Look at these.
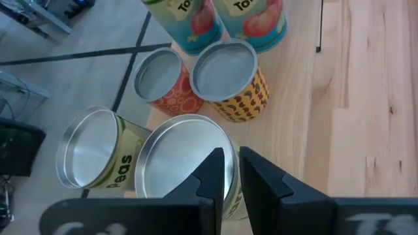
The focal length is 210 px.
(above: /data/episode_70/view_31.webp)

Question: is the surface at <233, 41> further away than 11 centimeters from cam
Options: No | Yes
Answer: Yes

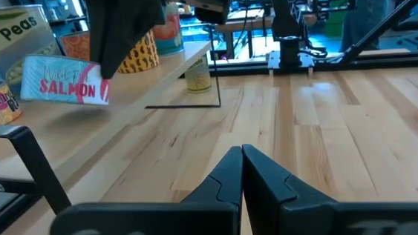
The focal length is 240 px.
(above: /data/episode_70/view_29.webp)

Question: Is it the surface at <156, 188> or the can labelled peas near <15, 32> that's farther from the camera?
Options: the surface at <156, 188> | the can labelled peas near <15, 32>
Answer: the surface at <156, 188>

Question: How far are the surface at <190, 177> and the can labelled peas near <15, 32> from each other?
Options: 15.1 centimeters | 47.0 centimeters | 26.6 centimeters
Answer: 26.6 centimeters

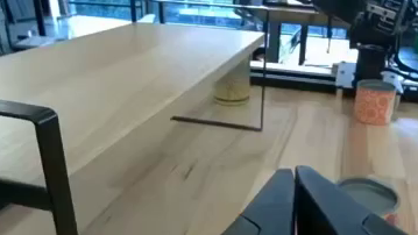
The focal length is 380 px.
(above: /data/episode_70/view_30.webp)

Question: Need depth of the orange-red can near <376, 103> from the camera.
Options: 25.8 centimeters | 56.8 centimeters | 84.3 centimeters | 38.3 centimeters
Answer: 56.8 centimeters

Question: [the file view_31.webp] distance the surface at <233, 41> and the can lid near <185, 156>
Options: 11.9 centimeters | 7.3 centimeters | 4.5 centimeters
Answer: 11.9 centimeters

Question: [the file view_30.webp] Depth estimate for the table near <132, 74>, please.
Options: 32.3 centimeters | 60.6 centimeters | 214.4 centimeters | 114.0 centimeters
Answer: 32.3 centimeters

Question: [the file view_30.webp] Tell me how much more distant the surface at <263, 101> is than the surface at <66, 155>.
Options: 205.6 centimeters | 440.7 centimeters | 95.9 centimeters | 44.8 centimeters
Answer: 44.8 centimeters

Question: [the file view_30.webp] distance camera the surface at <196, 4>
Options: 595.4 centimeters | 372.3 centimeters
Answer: 372.3 centimeters

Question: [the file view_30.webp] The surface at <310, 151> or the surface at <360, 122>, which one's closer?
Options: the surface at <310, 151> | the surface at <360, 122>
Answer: the surface at <310, 151>

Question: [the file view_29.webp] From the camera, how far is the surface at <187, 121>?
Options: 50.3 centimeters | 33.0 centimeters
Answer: 50.3 centimeters

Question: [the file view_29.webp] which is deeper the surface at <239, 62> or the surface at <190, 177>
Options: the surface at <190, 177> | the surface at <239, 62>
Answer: the surface at <239, 62>

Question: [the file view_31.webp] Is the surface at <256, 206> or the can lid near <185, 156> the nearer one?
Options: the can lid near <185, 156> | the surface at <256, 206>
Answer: the surface at <256, 206>

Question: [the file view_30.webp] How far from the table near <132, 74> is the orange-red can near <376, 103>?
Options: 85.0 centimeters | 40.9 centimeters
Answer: 40.9 centimeters

